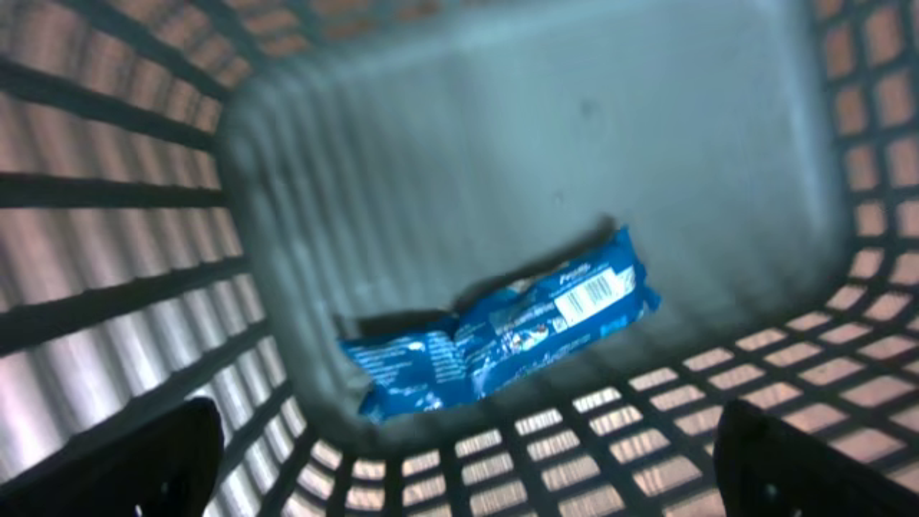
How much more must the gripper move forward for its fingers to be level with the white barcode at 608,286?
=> 6.4 in
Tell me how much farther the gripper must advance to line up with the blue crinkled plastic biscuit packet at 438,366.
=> 5.3 in
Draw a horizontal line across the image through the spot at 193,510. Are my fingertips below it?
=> no
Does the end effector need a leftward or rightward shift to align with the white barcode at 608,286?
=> right
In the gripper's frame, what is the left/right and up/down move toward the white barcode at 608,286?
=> right: 3.3 in / down: 2.3 in
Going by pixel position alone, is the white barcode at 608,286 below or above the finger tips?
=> above
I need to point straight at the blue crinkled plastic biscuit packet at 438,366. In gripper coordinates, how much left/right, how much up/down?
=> left: 0.5 in / down: 3.7 in
